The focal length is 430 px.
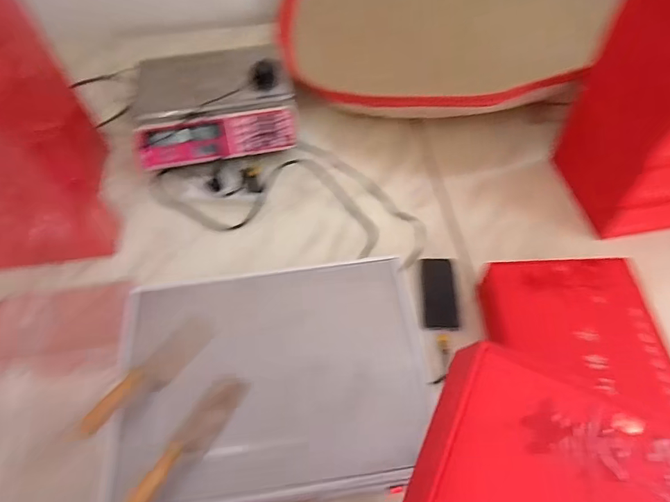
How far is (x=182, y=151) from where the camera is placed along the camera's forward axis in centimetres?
92.6

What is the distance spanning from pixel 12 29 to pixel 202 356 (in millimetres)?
634

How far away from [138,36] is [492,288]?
1.300m

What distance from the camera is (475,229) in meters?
0.856

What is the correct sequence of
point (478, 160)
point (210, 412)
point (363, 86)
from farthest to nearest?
point (363, 86) > point (478, 160) > point (210, 412)

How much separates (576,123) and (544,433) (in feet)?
2.396

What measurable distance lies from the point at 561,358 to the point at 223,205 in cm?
68.0

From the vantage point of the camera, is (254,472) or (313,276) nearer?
(254,472)

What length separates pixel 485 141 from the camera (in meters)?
0.945

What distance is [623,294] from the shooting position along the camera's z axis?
2.140 feet

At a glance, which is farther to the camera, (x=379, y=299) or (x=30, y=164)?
(x=30, y=164)

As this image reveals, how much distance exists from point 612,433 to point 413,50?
3.483ft

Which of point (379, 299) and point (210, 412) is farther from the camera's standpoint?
point (379, 299)

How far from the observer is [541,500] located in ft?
0.982

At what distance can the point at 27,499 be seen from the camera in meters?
0.589

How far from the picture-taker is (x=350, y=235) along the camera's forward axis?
89.1cm

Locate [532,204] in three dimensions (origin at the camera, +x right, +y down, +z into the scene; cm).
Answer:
(41.1, -9.6, 88.1)

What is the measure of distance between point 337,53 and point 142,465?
1038 mm

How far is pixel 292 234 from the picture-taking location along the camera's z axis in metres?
0.891

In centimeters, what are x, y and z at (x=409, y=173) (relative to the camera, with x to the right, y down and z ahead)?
(17.1, -17.6, 97.6)

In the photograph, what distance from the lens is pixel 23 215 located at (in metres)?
0.812

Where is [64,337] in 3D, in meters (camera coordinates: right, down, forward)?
(-0.470, 0.150, 0.751)

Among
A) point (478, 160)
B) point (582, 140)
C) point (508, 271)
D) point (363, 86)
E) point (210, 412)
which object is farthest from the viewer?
point (363, 86)
